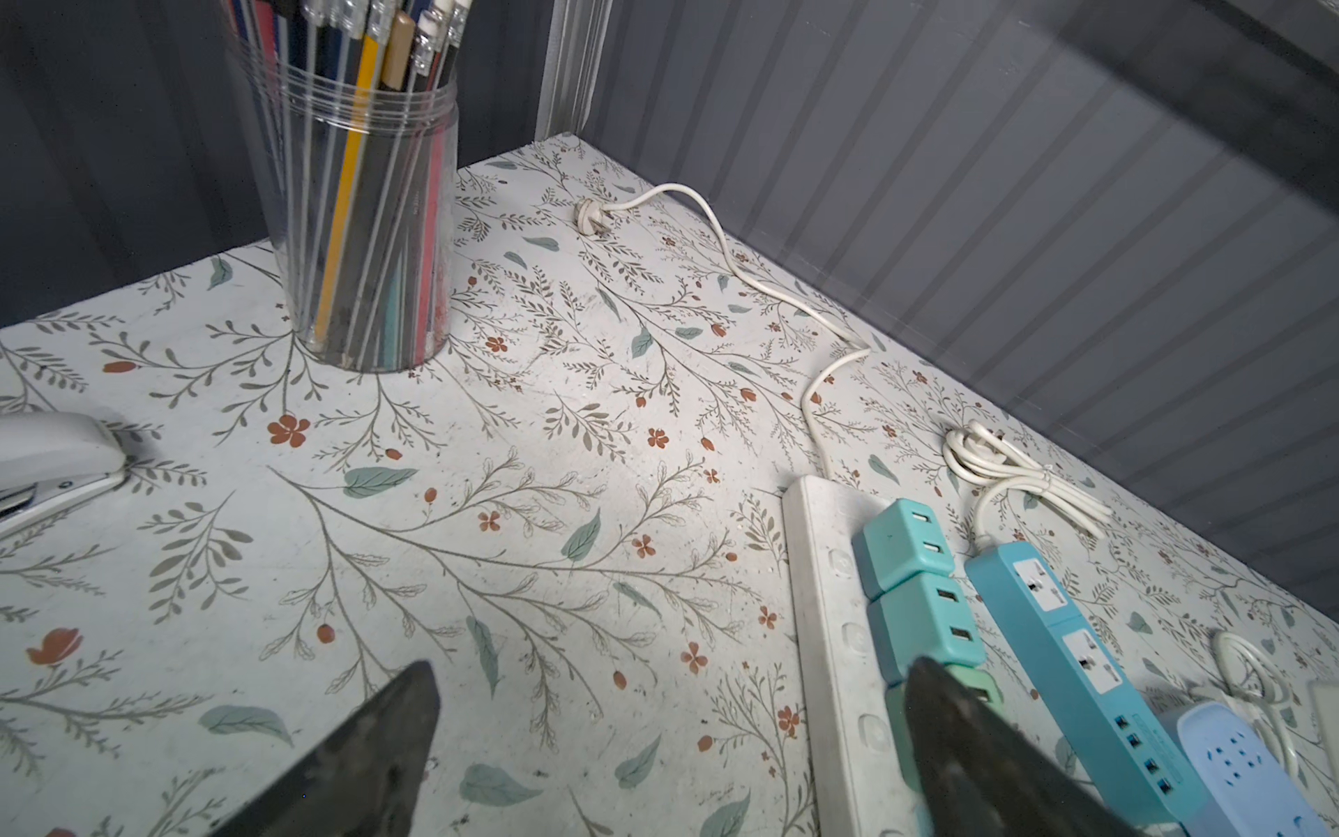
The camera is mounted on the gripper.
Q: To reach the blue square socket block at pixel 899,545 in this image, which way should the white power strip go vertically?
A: up
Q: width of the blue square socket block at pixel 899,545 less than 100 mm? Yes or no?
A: yes
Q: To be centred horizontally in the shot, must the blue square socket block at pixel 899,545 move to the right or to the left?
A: left
